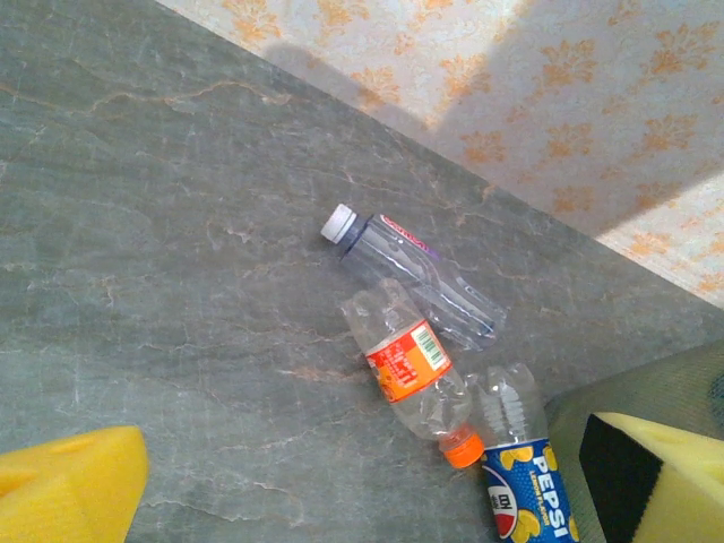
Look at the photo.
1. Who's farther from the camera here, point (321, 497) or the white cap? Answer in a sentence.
Looking at point (321, 497) and the white cap, the one further back is the white cap.
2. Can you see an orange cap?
Yes
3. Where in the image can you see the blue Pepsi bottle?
(523, 475)
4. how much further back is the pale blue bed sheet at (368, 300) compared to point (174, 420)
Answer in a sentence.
I can't answer that: there isn't a pale blue bed sheet in the photo.
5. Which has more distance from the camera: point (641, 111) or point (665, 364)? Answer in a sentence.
Of point (665, 364) and point (641, 111), the more remote from the camera is point (641, 111).
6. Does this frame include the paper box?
No
